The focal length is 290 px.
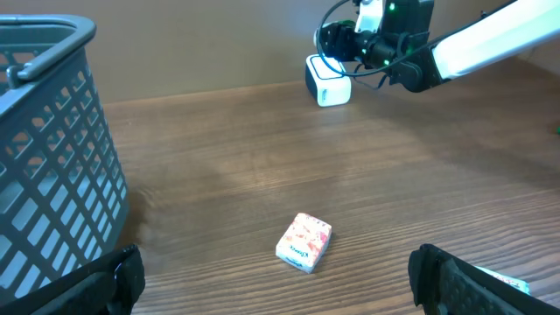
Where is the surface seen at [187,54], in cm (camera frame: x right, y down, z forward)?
(-23.1, -25.6, 69.8)

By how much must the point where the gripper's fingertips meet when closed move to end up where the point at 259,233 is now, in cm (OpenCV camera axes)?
(-3.3, 8.1, 34.2)

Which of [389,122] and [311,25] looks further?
[311,25]

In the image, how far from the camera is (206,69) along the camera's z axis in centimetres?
73.3

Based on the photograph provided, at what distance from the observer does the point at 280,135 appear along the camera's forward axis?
62.0 cm

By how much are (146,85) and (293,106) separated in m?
0.380

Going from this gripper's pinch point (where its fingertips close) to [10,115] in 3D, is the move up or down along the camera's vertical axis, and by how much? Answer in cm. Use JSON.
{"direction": "up", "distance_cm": 6.4}

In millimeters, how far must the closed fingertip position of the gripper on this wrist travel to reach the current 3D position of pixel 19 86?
249

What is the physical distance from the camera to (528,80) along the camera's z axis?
2.702 ft

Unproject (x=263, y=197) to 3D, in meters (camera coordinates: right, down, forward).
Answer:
(-0.030, 0.067, 0.490)

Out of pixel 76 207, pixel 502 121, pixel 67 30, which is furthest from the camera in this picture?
pixel 502 121

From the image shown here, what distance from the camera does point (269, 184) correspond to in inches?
20.20

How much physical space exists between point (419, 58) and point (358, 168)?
217mm

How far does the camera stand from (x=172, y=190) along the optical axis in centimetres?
50.2

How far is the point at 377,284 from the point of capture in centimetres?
37.8

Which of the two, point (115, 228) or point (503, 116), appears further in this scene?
point (503, 116)

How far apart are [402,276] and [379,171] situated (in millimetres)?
205

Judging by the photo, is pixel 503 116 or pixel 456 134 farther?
pixel 503 116

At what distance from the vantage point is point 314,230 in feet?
1.349

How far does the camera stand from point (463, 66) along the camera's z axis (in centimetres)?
38.3

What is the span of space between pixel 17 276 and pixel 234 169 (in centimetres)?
34.9

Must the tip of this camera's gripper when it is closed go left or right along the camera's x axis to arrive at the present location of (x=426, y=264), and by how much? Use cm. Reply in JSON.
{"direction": "right", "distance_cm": 4.8}

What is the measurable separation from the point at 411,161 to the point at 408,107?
0.683 ft

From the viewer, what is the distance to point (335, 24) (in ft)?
1.758

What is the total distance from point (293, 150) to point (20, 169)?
0.429 m

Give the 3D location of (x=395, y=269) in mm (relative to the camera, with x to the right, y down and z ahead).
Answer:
(159, 155, 394)

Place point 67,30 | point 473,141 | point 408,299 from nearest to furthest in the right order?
1. point 67,30
2. point 408,299
3. point 473,141
